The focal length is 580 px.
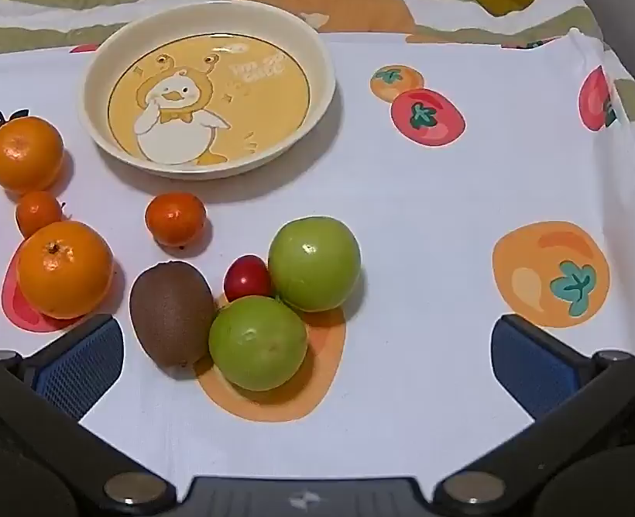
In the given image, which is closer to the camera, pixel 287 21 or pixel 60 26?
pixel 287 21

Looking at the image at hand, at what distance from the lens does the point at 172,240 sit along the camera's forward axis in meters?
0.36

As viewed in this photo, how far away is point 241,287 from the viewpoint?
13.39 inches

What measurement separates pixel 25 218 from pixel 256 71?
8.79 inches

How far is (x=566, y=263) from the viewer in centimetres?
38.1

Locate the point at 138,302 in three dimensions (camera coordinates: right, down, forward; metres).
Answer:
(-0.105, 0.027, 0.328)

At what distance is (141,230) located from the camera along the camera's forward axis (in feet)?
1.26

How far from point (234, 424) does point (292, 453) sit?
37mm

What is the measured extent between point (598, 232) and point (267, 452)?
0.917 ft

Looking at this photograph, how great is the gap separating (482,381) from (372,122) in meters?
0.22

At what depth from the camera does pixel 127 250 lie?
1.234ft

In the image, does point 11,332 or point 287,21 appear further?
point 287,21

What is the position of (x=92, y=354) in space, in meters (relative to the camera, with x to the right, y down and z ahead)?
(-0.048, 0.022, 0.116)

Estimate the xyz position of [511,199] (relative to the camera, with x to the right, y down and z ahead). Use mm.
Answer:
(143, -41, 408)

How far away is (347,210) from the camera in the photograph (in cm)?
40.0

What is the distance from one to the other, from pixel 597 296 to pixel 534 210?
0.08 meters

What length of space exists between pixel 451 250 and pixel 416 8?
0.54 meters

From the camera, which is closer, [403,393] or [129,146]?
[403,393]

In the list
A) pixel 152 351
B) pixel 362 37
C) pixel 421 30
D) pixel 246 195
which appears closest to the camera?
pixel 152 351

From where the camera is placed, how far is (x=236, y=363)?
0.30 meters

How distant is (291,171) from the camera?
0.41 meters

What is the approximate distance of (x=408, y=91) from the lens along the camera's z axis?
46.3cm

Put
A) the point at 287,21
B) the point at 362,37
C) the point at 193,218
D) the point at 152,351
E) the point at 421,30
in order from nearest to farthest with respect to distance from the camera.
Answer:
1. the point at 152,351
2. the point at 193,218
3. the point at 287,21
4. the point at 362,37
5. the point at 421,30
